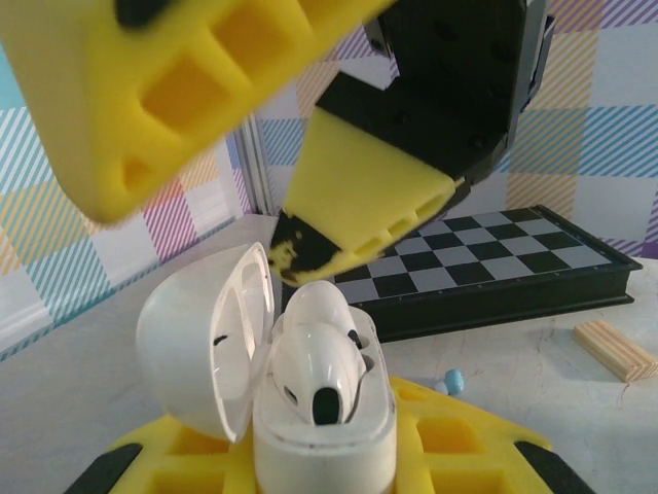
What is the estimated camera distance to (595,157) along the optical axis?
519 millimetres

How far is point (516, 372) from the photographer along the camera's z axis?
34.5 centimetres

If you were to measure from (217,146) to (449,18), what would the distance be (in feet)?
2.30

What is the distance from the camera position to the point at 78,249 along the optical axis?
546 millimetres

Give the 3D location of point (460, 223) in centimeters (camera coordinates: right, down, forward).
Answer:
(17.9, -3.2, 52.8)

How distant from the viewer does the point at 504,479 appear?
5.4 cm

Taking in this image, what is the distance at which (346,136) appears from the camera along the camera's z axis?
136 mm

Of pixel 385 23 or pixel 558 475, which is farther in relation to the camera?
pixel 385 23

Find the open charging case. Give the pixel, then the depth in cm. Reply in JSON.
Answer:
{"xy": [324, 422], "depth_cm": 5.2}

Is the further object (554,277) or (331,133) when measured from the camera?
(554,277)

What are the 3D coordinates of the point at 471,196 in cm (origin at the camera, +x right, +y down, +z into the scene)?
(22.9, -8.1, 62.3)

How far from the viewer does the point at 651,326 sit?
0.37 meters

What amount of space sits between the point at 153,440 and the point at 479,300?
378mm

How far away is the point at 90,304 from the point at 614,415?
2.003ft

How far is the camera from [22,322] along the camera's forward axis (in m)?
0.50

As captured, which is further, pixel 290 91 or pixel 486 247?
pixel 290 91

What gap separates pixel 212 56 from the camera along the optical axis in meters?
0.05

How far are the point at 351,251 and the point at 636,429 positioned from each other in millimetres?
294
